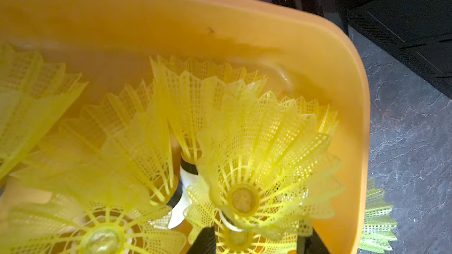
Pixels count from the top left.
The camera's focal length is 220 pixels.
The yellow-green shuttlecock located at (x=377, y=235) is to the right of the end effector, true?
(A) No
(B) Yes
B
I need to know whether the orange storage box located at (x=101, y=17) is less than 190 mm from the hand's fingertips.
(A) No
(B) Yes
B
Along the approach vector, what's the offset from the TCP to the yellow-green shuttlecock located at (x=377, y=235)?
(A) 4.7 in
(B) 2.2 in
B
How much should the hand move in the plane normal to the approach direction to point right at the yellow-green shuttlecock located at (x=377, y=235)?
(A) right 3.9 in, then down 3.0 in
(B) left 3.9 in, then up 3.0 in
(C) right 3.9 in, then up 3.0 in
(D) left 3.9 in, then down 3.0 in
A
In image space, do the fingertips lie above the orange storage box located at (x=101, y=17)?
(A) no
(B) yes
A
